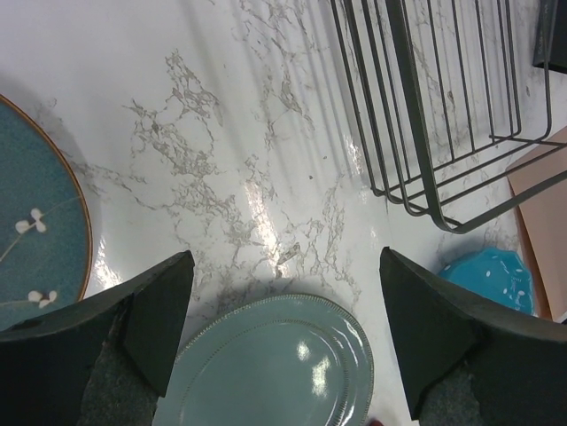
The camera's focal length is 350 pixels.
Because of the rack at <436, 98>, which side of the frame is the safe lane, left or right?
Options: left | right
left
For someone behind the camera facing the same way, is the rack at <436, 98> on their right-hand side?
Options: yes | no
yes
